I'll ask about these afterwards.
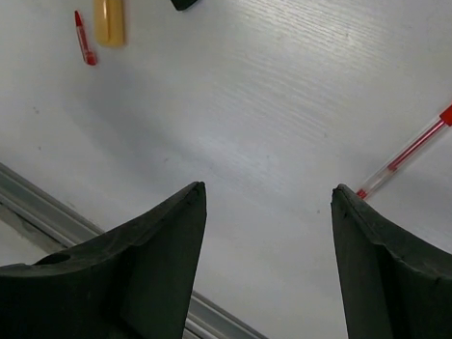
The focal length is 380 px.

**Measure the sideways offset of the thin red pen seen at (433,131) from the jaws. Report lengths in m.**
Approximately 0.109 m to the right.

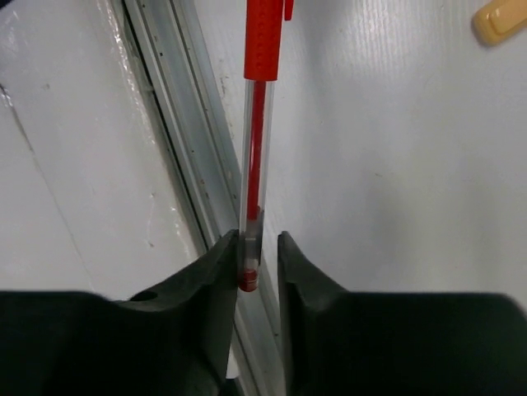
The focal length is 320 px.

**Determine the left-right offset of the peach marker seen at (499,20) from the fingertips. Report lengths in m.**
It's 0.139 m to the right.

